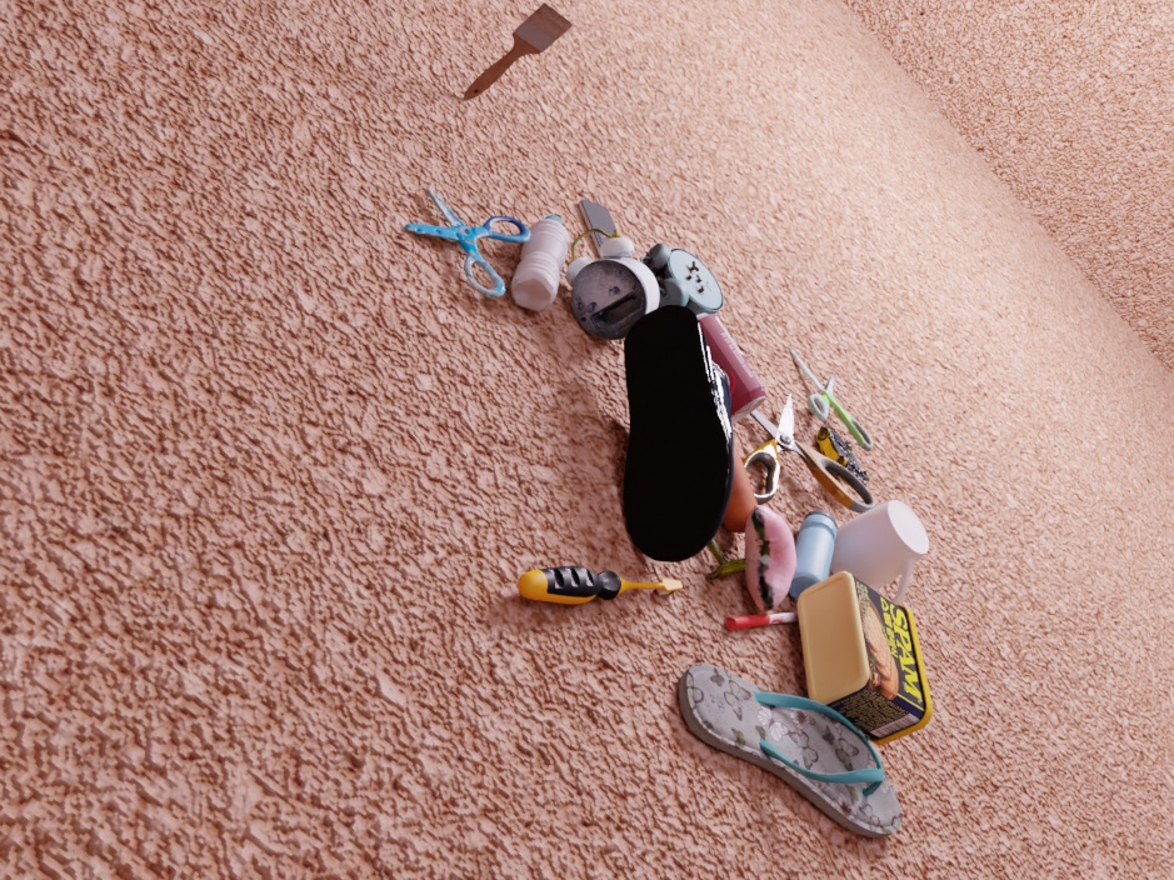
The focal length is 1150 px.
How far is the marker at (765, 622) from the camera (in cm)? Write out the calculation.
Edges: (724, 624), (797, 616)
Real span across the line of sight ≈ 7.1 cm
Span in the image = sqrt((797 - 724)^2 + (624 - 616)^2) = 73 px
Distance = focal length * real span / span in the image = 1150 * 7.1 / 73 = 111.8 cm
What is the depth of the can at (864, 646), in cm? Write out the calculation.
Edges: (865, 584), (865, 732)
Real span across the line of sight ≈ 14.4 cm
Span in the image = 732 - 584 = 148 px
Distance = focal length * real span / span in the image = 1150 * 14.4 / 148 = 111.9 cm
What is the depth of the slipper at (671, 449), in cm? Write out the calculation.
Edges: (678, 306), (678, 562)
Real span across the line of sight ≈ 24.2 cm
Span in the image = 562 - 306 = 256 px
Distance = focal length * real span / span in the image = 1150 * 24.2 / 256 = 108.7 cm
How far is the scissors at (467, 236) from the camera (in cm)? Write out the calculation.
Edges: (426, 190), (529, 234)
Real span across the line of sight ≈ 10.6 cm
Span in the image = sqrt((529 - 426)^2 + (234 - 190)^2) = 112 px
Distance = focal length * real span / span in the image = 1150 * 10.6 / 112 = 108.8 cm
